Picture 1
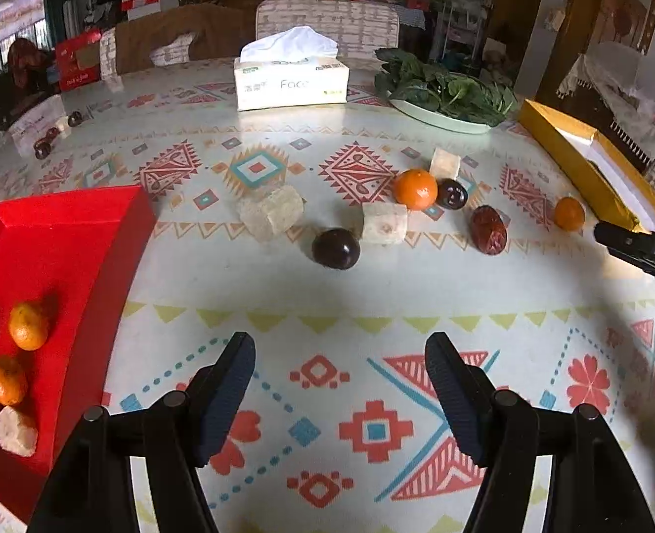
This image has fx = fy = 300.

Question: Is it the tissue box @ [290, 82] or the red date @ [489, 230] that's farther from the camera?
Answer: The tissue box

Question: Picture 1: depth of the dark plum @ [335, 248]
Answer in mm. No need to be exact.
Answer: 179 millimeters

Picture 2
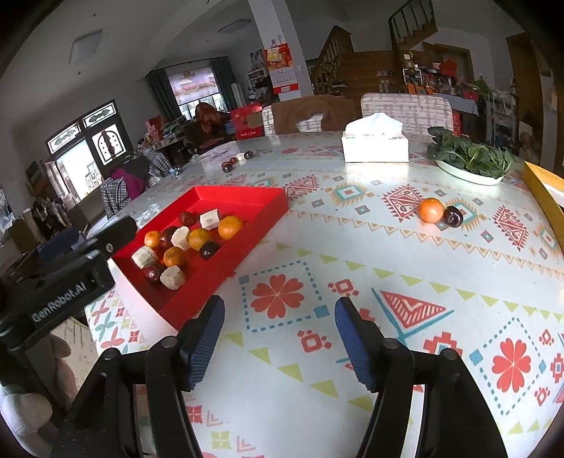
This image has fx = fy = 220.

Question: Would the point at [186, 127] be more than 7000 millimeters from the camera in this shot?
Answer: No

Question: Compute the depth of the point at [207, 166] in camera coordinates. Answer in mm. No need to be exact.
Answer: 698 millimeters

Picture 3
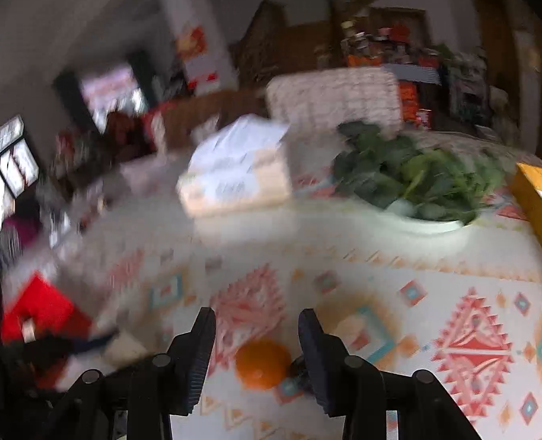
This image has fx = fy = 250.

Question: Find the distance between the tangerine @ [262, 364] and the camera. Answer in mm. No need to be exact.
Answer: 120 millimeters

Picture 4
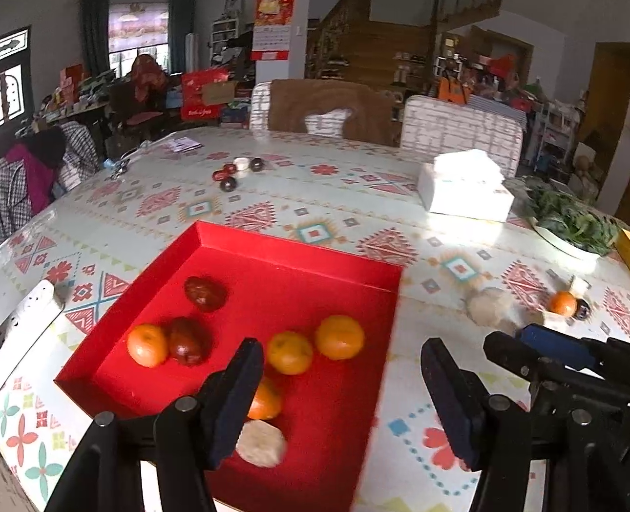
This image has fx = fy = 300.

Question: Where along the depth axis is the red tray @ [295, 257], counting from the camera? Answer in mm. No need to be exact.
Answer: 307 millimeters

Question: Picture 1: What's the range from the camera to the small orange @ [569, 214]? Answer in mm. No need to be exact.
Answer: 225 millimeters

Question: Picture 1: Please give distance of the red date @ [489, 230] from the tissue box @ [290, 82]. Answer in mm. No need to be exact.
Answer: 276 millimeters

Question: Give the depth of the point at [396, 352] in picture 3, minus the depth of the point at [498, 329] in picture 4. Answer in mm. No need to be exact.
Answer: -127 millimeters

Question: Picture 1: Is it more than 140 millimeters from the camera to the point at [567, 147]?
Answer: Yes

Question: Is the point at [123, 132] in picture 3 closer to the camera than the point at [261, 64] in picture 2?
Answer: Yes

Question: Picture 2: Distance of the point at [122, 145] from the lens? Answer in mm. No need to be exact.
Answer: 3762 millimeters

